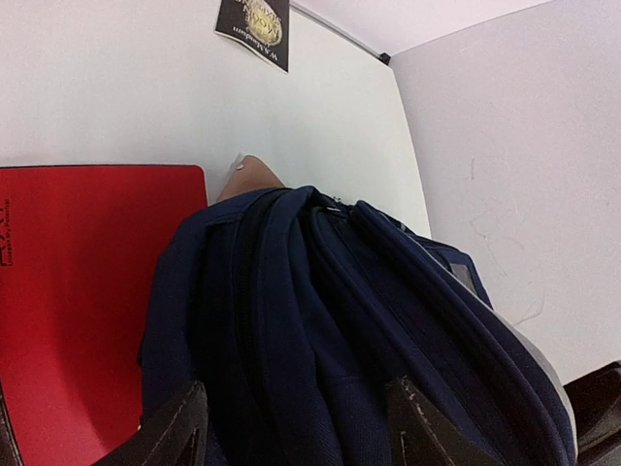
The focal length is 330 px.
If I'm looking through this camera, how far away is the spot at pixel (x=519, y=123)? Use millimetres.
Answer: Its depth is about 534 millimetres.
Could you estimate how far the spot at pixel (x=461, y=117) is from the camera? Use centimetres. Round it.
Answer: Somewhere near 61 centimetres.
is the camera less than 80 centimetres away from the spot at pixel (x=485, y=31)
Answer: yes
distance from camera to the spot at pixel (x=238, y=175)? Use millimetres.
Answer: Somewhere near 280 millimetres.
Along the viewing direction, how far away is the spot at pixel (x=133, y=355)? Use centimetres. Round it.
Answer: The camera is 19 centimetres from the spot at pixel (x=133, y=355).
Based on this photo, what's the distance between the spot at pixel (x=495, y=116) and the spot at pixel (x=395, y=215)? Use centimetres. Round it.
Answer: Estimated: 31 centimetres.
